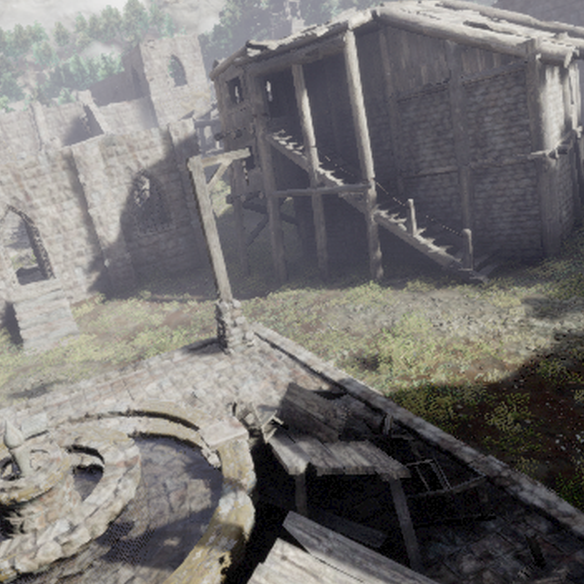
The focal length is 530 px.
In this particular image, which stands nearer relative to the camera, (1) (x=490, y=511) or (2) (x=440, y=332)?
(1) (x=490, y=511)

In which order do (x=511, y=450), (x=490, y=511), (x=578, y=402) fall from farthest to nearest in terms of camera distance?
(x=578, y=402)
(x=511, y=450)
(x=490, y=511)

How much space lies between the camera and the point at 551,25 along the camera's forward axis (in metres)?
21.8

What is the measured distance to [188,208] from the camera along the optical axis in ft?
90.4

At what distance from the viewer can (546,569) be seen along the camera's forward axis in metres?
5.43

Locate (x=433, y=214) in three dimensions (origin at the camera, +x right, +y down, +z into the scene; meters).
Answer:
(5.24, -2.93, 21.71)

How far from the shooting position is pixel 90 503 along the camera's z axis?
6.41 metres

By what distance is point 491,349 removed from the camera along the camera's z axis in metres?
14.3

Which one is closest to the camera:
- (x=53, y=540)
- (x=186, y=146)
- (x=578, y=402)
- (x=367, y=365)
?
(x=53, y=540)

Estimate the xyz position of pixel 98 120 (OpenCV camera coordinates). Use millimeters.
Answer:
(-17308, -15276, 45527)

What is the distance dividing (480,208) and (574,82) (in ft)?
20.2

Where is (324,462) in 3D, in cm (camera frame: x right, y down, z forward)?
(37, 219, 692)

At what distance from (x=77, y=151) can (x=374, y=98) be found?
13.7 meters

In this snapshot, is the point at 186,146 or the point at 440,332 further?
the point at 186,146

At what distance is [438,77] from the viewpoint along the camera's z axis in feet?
65.9

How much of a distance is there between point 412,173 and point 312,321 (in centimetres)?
720

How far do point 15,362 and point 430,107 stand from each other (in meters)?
18.5

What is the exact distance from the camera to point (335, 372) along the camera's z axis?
11085 mm

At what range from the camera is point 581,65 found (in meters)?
29.7

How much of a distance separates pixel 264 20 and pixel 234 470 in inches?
3131

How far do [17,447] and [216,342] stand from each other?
25.0ft

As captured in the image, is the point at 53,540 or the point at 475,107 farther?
the point at 475,107

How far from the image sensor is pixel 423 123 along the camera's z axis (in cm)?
2092
